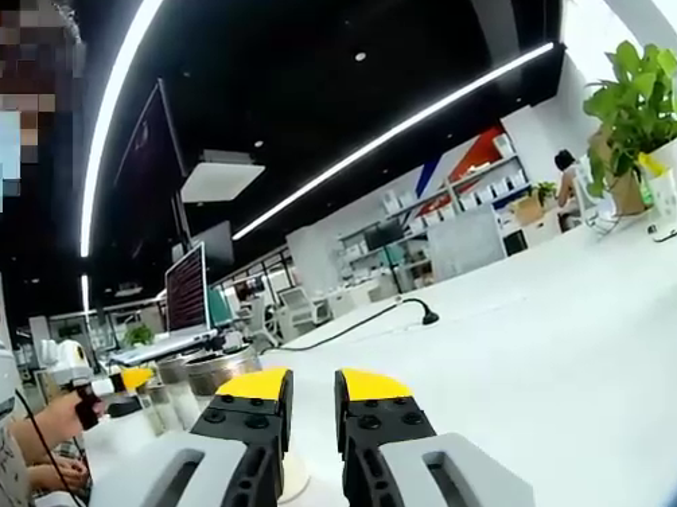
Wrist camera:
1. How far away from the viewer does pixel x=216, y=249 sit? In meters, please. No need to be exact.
~1.97 m
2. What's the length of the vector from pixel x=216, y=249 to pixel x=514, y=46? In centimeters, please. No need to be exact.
~436 cm
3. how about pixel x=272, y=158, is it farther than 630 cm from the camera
No
